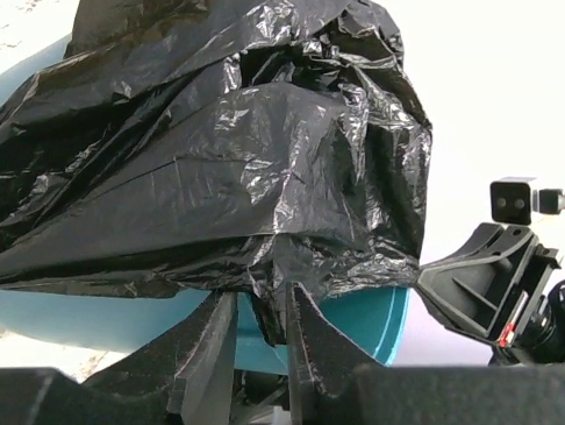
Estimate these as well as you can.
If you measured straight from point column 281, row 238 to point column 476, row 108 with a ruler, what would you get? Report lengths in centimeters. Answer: about 65.0 centimeters
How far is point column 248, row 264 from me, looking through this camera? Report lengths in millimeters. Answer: about 132 millimeters
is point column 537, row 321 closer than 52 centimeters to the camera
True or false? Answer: true
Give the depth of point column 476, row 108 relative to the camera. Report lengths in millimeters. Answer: about 695 millimeters
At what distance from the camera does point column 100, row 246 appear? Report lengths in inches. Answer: about 5.3 inches
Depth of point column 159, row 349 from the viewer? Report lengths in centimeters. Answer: about 8.7 centimeters
